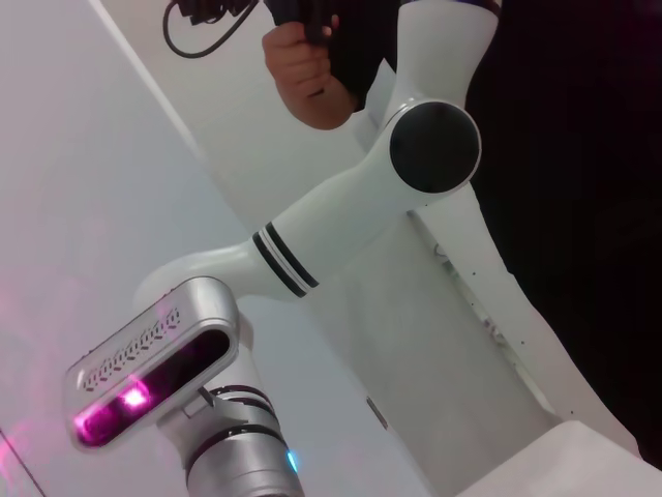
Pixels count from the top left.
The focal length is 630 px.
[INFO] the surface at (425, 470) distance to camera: 190.4 centimeters
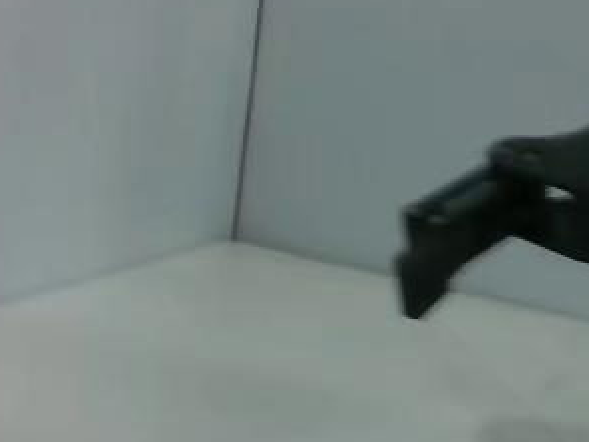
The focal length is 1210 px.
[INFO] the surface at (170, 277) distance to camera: 83.3 centimeters
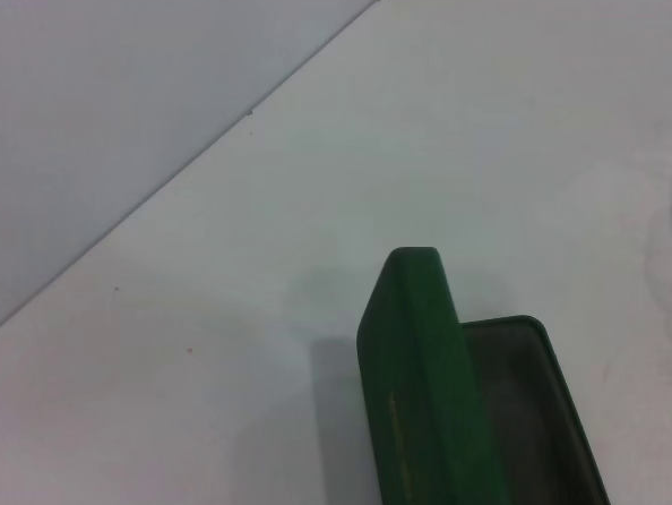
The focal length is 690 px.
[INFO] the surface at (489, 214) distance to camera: 34.9 centimeters
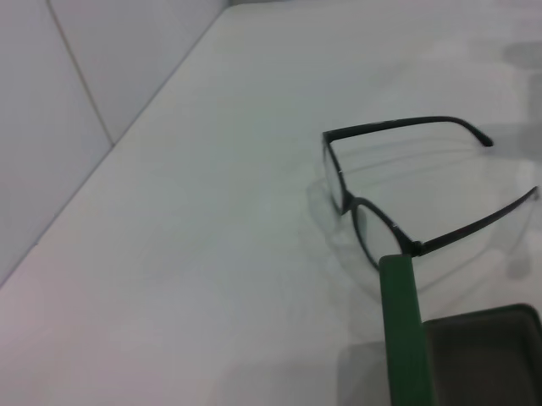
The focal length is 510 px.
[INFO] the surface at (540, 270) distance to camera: 33.3 centimeters
